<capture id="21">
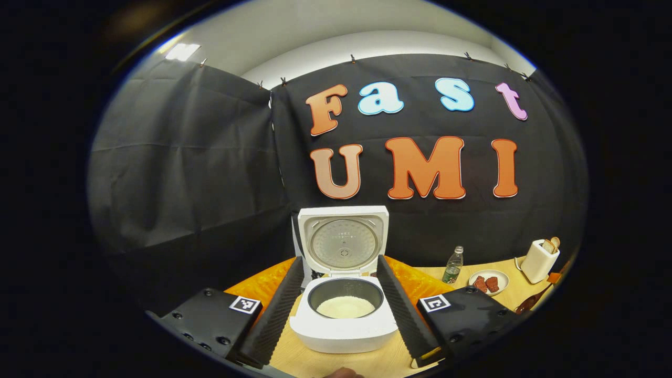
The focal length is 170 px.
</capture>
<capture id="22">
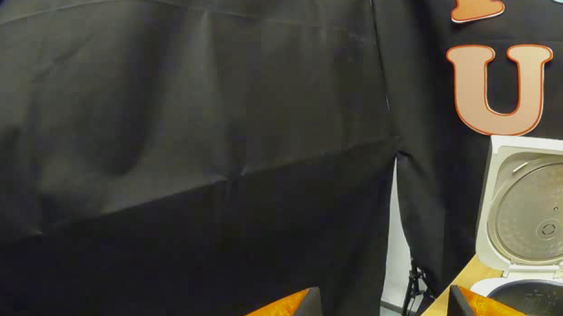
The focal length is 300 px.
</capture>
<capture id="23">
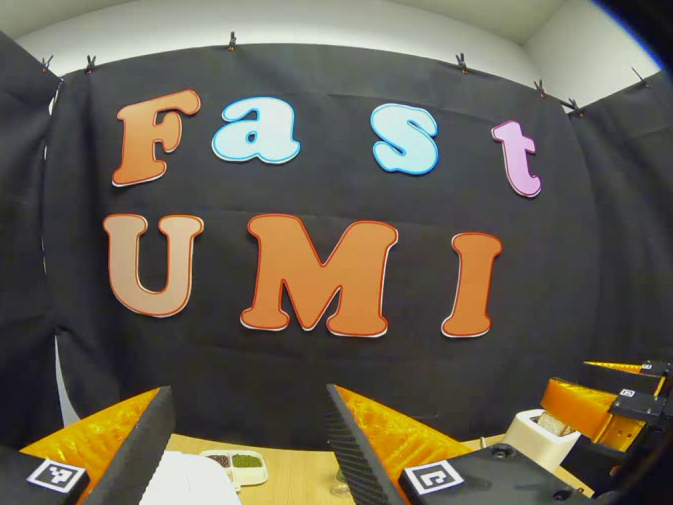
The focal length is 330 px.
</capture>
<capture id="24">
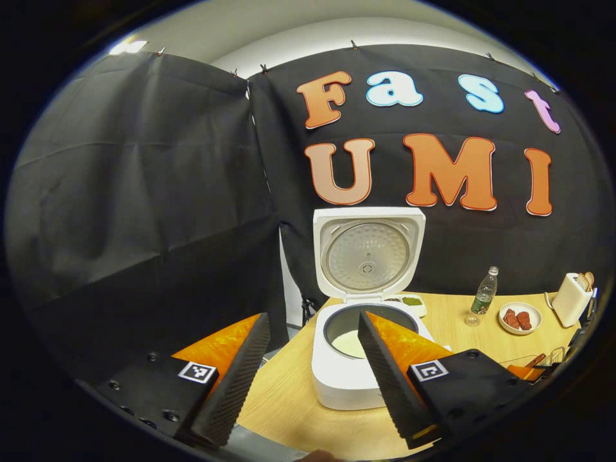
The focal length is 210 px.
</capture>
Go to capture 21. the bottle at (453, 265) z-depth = 42.6 centimeters
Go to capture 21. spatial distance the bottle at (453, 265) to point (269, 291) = 60.6 centimeters
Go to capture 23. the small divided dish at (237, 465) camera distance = 59.0 centimeters
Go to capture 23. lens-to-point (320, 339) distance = 76.3 centimeters
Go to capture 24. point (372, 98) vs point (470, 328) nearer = point (470, 328)
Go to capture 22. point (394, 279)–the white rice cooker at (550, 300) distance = 104.8 centimeters
